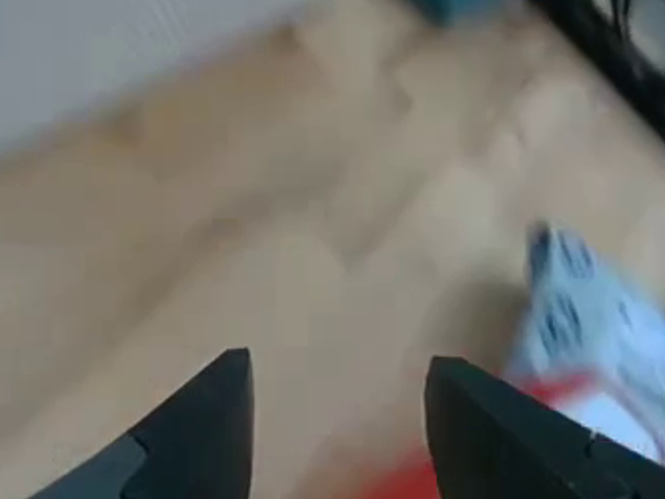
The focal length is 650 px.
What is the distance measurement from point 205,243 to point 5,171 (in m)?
0.091

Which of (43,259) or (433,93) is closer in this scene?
(43,259)

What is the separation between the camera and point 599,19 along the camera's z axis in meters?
0.673

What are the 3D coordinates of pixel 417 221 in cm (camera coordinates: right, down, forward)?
(5.1, -1.7, 40.3)

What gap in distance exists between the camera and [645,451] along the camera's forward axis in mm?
258

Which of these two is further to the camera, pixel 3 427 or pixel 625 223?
pixel 625 223

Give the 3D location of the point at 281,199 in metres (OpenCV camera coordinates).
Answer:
(-0.028, -0.026, 0.342)

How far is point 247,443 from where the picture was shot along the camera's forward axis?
0.094m

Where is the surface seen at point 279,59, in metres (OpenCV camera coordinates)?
(-0.033, -0.116, 0.396)

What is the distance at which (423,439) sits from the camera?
0.321m

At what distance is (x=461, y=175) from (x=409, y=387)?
7.00 inches

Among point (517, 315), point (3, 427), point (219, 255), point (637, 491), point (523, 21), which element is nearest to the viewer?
point (637, 491)

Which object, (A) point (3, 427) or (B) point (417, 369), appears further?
(B) point (417, 369)

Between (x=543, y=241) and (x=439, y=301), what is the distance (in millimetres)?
71

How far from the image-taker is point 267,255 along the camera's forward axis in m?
0.319

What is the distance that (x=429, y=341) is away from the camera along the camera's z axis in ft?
1.176

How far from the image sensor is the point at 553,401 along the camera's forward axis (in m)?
0.249

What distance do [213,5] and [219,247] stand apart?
0.368ft

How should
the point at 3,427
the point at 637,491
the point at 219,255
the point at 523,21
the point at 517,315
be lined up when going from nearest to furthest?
the point at 637,491 < the point at 3,427 < the point at 219,255 < the point at 517,315 < the point at 523,21

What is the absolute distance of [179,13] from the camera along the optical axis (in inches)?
10.90

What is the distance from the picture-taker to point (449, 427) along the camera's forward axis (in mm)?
94

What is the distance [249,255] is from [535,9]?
0.492 metres

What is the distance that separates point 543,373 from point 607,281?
0.295 ft
